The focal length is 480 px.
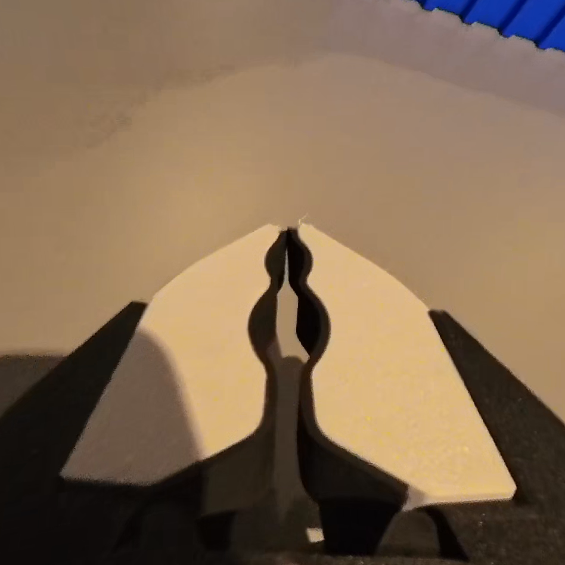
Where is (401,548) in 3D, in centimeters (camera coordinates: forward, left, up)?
(5.9, -1.4, -3.2)

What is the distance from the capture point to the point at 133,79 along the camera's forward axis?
0.736 feet

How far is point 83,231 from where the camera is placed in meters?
0.184

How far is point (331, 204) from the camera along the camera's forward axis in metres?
0.225

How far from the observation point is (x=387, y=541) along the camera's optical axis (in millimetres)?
60

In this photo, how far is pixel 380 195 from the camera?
0.236m

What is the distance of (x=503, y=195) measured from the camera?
0.263 m

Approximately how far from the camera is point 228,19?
263 millimetres

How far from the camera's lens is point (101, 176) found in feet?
0.644

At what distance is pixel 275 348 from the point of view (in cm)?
18.5
